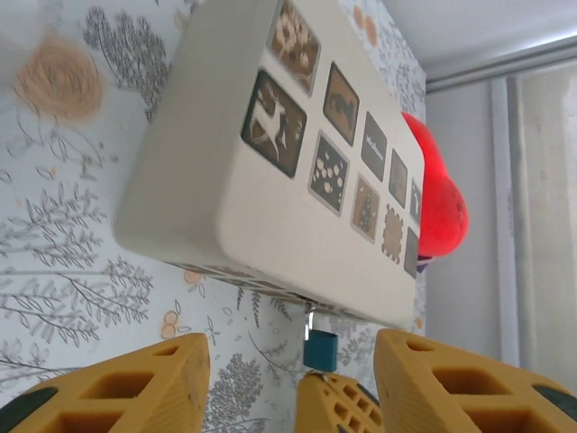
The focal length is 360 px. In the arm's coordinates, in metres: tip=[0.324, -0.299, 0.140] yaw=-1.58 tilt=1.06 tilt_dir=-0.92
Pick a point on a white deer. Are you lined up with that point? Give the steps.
White deer: pixel (269, 122)
Where the gripper would land if lowered straight down: (73, 311)
Offset right in the picture ~ 0.041 m
Offset up in the picture ~ 0.084 m
Picture right, in the arm's axes = (cos(yaw), sin(yaw)) = (cos(-1.58), sin(-1.58)) = (-0.009, -1.000)
Picture up, in the arm's axes = (-sin(yaw), cos(yaw)) = (1.000, -0.009)
Move = offset right * picture right + offset up * picture up = 0.041 * (-0.009, -1.000) + 0.084 * (1.000, -0.009) = (0.084, -0.042) m
New position = tip + move = (0.324, -0.299) + (0.084, -0.042) = (0.408, -0.341) m
Distance to move = sqrt(0.084**2 + (-0.042)**2) = 0.094 m
Lined up (within 0.02 m)? 0.094 >= 0.02, so no
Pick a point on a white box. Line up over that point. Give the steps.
White box: pixel (265, 214)
Where the gripper would land if lowered straight down: (73, 311)
Offset right in the picture ~ 0.041 m
Offset up in the picture ~ 0.043 m
Picture right, in the arm's axes = (cos(yaw), sin(yaw)) = (cos(-1.58), sin(-1.58)) = (-0.009, -1.000)
Picture up, in the arm's axes = (-sin(yaw), cos(yaw)) = (1.000, -0.009)
Move = offset right * picture right + offset up * picture up = 0.041 * (-0.009, -1.000) + 0.043 * (1.000, -0.009) = (0.043, -0.041) m
New position = tip + move = (0.324, -0.299) + (0.043, -0.041) = (0.367, -0.340) m
Distance to move = sqrt(0.043**2 + (-0.041)**2) = 0.059 m
Lined up already (within 0.02 m)? 0.059 >= 0.02, so no
